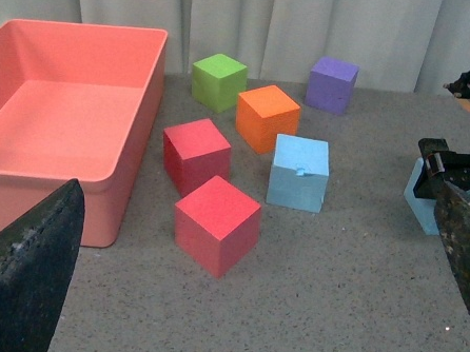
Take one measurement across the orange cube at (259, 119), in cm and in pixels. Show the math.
Physical size: about 8.1 cm
Edges: (242, 135), (288, 96)
Apparent size = sqrt((288 - 242)^2 + (135 - 96)^2) = 60 px
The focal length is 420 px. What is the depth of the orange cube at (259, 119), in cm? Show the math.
Depth = focal length * physical size / apparent size = 420 * 8.1 / 60 = 56.7 cm
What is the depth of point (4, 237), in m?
0.076
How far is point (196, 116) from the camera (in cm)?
62.7
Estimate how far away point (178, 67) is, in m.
0.738
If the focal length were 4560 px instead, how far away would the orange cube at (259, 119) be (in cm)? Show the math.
Depth = focal length * physical size / apparent size = 4560 * 8.1 / 60 = 615.6 cm
